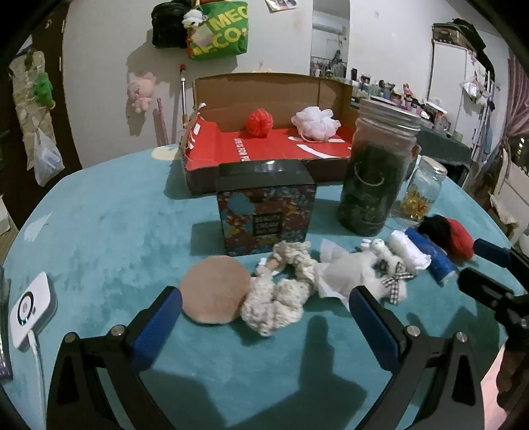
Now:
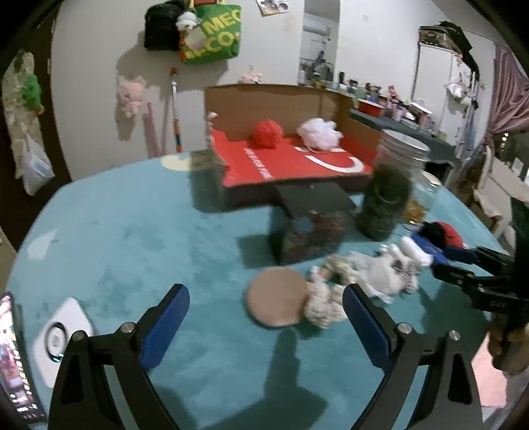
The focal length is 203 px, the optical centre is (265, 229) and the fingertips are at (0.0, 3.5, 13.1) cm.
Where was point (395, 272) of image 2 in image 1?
[377, 274]
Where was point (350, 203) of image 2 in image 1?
[310, 182]
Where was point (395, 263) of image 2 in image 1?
[378, 263]
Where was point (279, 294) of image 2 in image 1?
[211, 286]
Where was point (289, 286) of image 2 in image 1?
[226, 278]
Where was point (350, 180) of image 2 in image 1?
[332, 164]
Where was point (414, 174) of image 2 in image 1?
[403, 148]
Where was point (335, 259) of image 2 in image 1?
[285, 247]
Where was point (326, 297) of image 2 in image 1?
[268, 295]
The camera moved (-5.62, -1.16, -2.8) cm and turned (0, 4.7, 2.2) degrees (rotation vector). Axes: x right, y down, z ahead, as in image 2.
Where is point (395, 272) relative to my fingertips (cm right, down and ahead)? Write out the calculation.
Match in image 1: (377, 274)
Lens distortion: too large to triangulate
Depth by eye ≈ 17.3 cm
Right of the camera ≈ 13.3 cm
Down from the camera ≈ 4.4 cm
Offset = (right, down, depth) - fingertips = (13.3, 4.4, 17.3) - (0.0, 3.5, 13.1) = (13.3, 0.9, 4.2) cm
Is that point where the fingertips would close? no
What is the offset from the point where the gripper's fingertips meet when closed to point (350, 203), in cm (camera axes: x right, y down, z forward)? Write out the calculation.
Match in image 1: (310, 182)
Lens distortion: too large to triangulate
Depth by eye ≈ 16.1 cm
Right of the camera ≈ 7.2 cm
Down from the camera ≈ -2.2 cm
Offset = (right, down, depth) - fingertips = (7.2, -2.2, 16.1) - (0.0, 3.5, 13.1) = (7.2, -5.7, 3.0) cm
Is that point where the fingertips would close? no
